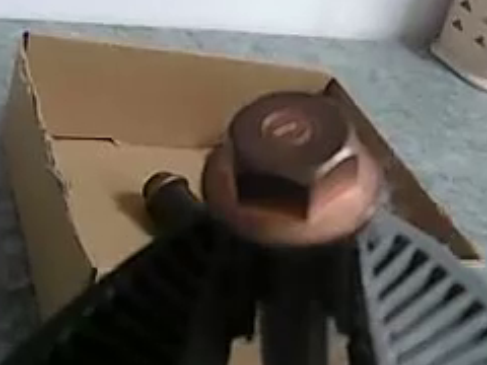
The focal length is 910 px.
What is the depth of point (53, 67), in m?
0.397
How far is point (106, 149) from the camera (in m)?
0.423
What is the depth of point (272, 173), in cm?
9.6
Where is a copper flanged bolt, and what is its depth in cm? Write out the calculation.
Pixel: (289, 179)
Endpoints: (291, 94), (291, 244)
Apparent span = 244 - 94 = 150 px
Physical span: about 1.7 cm
Depth = focal length * physical span / apparent span = 910 * 1.7 / 150 = 10.3 cm
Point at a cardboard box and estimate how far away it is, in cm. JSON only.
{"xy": [104, 114], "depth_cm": 41.9}
